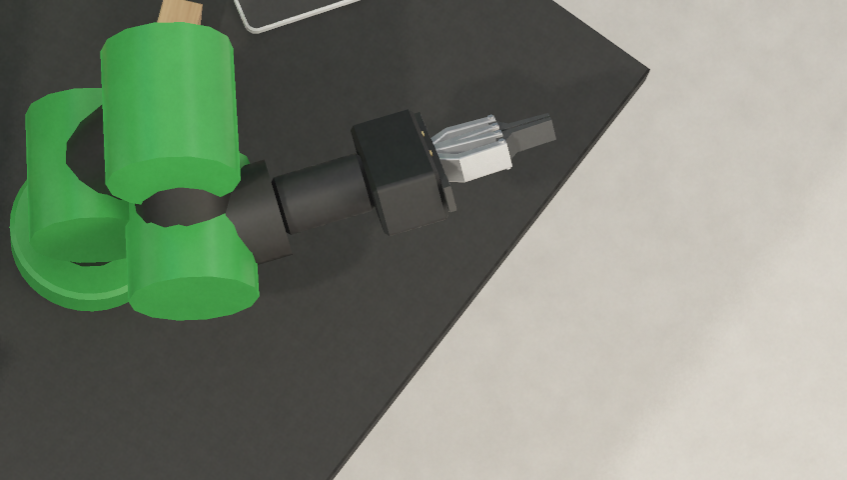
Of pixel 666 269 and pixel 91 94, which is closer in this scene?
pixel 91 94

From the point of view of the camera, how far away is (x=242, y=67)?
2.395 metres

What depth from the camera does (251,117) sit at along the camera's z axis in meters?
2.379

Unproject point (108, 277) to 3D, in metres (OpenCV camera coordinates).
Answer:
(-0.254, 0.030, 2.276)

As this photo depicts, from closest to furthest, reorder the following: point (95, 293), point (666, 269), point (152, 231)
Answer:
point (152, 231)
point (95, 293)
point (666, 269)

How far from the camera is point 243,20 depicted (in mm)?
2405

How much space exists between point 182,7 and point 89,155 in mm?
268

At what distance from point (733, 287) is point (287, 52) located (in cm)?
111.4

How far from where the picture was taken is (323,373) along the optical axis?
230.6cm

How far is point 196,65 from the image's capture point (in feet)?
6.781

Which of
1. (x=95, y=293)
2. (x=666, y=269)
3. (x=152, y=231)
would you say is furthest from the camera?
(x=666, y=269)

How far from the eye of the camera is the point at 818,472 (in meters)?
3.311

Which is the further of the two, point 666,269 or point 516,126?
point 666,269

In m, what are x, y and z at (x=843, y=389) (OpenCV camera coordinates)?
(0.498, 0.177, 3.352)

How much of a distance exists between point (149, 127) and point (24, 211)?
28.0 centimetres

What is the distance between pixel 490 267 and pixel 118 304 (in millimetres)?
311

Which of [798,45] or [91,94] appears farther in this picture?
[798,45]

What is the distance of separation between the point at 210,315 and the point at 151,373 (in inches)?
5.16

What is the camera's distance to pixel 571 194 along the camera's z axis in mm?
3401

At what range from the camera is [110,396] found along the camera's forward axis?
2277 mm

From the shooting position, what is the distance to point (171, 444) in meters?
2.269

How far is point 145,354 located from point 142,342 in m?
0.011

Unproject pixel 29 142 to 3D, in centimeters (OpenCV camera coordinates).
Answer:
(-30.5, -7.5, 219.0)
